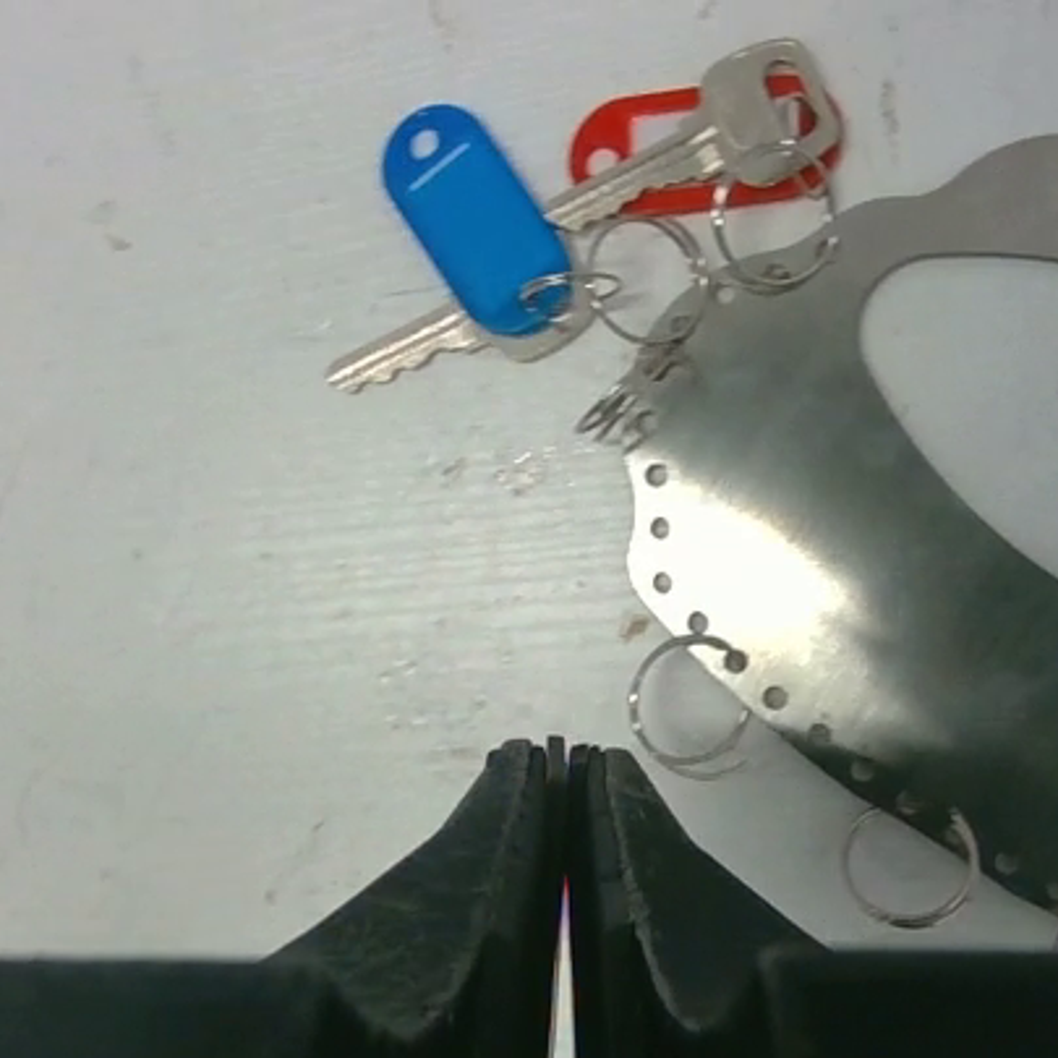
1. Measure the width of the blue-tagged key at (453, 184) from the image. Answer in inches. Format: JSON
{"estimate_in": 0.9}
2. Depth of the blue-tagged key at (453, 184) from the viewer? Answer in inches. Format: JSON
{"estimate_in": 8.3}
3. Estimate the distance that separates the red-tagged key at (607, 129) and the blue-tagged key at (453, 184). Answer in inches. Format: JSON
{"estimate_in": 1.2}
